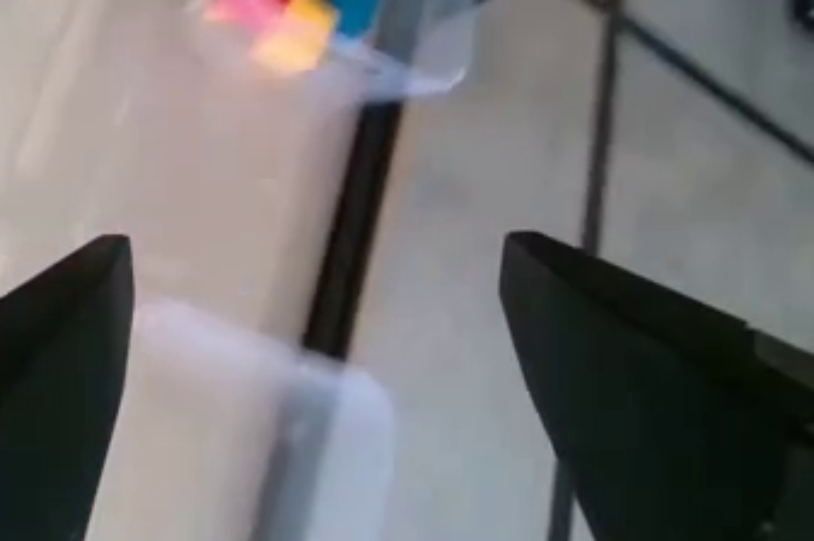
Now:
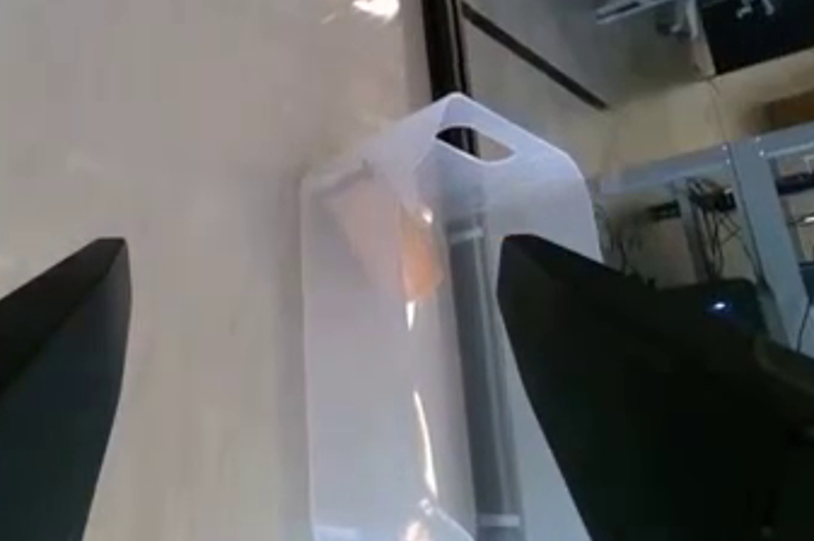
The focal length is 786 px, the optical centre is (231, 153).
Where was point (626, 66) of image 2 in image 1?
out of view
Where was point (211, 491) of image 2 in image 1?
out of view
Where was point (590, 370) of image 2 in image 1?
on the gripper
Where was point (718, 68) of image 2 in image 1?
out of view
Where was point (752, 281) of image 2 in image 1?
out of view
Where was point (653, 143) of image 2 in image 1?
out of view
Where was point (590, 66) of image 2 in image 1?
out of view
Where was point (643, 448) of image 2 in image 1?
on the gripper
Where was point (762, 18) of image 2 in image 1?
out of view
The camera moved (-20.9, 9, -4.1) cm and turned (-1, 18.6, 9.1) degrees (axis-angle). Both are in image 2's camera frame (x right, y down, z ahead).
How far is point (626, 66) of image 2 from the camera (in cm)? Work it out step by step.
In image 1: out of view, so can't triangulate
Estimated depth ~ 366.9 cm
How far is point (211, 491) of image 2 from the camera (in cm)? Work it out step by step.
In image 1: out of view, so can't triangulate
Estimated depth ~ 28.6 cm
